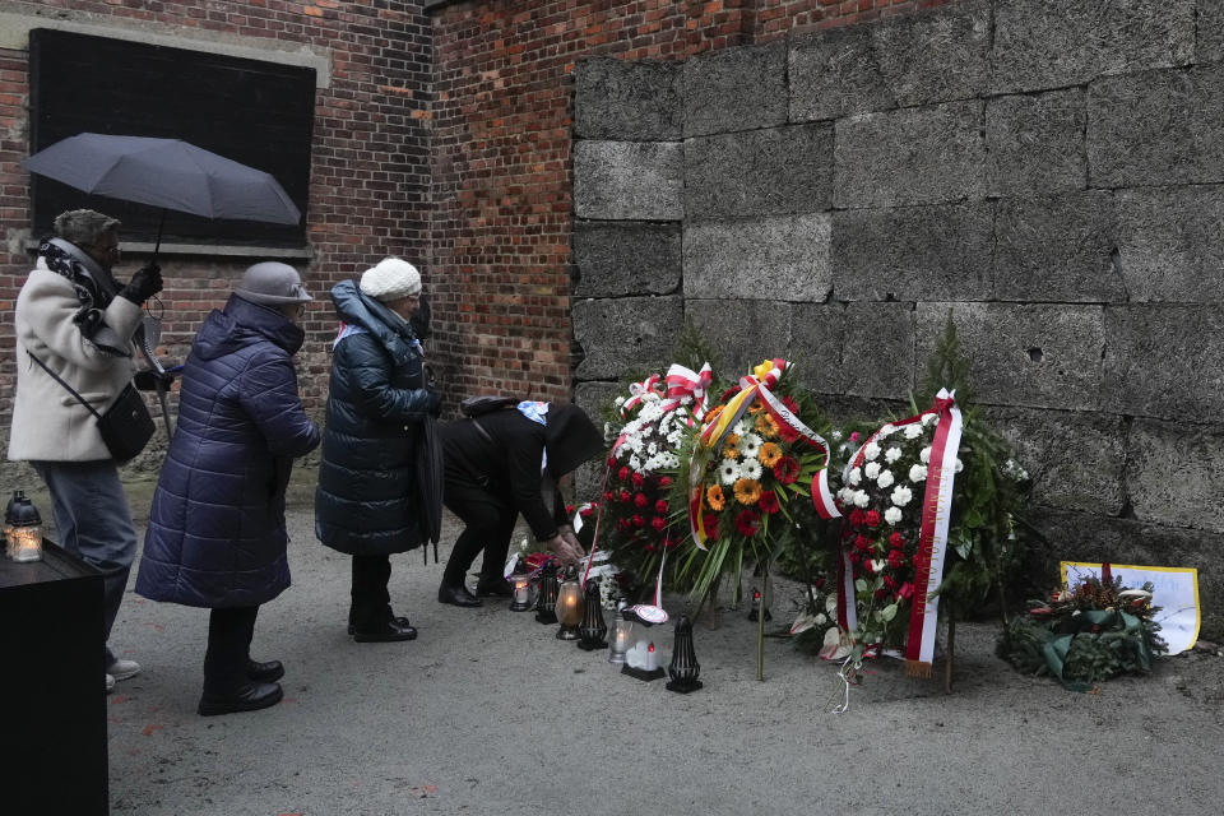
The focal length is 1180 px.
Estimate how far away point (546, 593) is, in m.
6.223
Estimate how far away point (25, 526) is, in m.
3.941
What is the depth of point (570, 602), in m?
5.871
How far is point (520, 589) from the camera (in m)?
6.457
